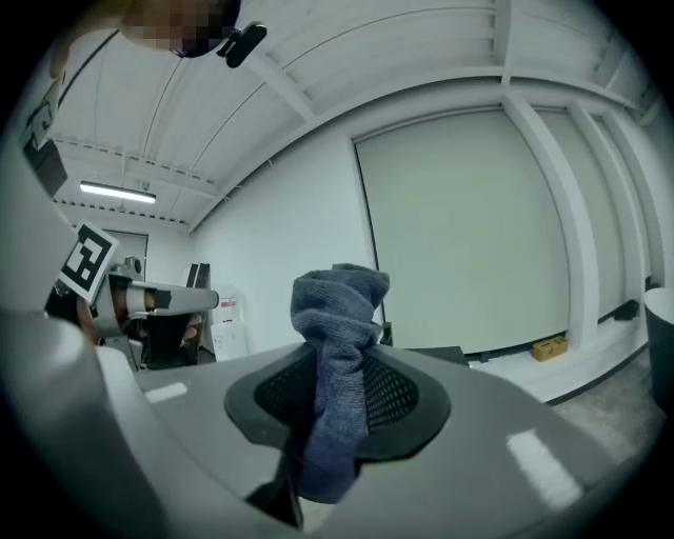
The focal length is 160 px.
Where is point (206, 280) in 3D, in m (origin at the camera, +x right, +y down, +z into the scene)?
(-2.145, 0.196, 2.048)

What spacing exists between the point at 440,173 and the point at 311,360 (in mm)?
1354

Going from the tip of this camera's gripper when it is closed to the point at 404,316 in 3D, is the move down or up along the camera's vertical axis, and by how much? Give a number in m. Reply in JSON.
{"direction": "down", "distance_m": 0.281}

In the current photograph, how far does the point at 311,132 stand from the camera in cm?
130.5

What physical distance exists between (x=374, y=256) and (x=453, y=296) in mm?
609

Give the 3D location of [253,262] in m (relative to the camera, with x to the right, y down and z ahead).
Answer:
(-0.958, -0.060, 1.566)

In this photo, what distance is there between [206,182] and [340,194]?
2.086 metres

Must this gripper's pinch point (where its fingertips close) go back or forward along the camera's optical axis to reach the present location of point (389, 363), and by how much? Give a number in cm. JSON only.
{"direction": "back", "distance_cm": 3.3}

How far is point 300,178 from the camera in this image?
133.1 centimetres

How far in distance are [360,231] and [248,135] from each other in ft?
5.353

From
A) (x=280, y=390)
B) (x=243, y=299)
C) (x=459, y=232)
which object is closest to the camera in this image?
(x=280, y=390)

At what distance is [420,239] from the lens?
1004 millimetres

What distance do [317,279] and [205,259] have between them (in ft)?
10.098

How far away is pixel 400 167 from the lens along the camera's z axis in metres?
1.071

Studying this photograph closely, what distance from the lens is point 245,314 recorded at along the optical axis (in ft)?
5.310

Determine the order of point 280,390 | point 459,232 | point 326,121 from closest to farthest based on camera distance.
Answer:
1. point 280,390
2. point 459,232
3. point 326,121

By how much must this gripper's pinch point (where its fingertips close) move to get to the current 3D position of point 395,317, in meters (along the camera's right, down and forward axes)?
(0.383, 0.295, 0.947)

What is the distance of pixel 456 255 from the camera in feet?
2.936

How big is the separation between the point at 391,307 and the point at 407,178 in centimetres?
97.4

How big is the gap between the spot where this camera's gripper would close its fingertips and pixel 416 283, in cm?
103.4

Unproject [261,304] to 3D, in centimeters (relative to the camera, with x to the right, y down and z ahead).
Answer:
(-82.4, 37.5, 149.1)

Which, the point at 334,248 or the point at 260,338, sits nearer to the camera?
the point at 334,248

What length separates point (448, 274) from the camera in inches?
36.02

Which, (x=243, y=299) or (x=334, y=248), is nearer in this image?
(x=334, y=248)

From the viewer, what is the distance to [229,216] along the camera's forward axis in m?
1.866

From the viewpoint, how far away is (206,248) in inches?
85.16

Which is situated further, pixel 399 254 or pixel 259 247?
pixel 259 247
